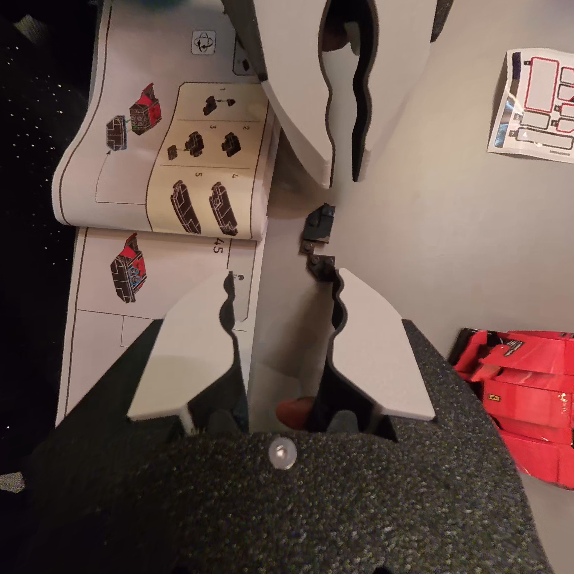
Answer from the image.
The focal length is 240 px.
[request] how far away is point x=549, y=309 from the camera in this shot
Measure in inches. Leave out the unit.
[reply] 5.5
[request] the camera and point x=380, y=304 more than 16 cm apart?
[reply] No.
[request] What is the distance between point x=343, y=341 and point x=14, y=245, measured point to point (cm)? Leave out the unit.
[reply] 21.5
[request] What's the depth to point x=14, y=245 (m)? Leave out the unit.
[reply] 0.156
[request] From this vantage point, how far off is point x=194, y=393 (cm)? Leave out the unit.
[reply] 6.5
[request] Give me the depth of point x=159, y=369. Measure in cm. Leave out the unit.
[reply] 7.2
